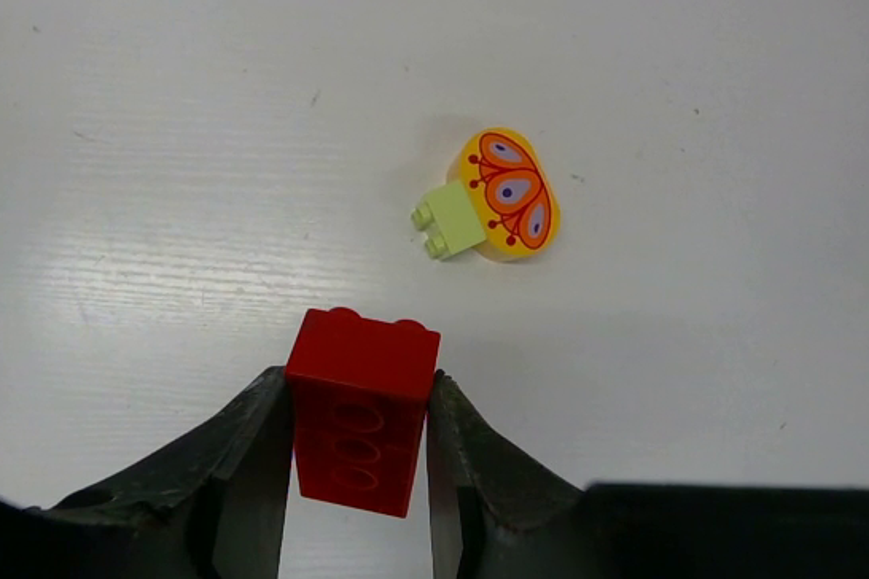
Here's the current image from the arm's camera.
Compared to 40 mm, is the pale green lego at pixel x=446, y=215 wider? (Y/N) N
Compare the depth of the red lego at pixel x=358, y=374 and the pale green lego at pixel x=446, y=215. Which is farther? the pale green lego
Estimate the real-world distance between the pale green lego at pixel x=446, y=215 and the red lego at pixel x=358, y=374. 7 in
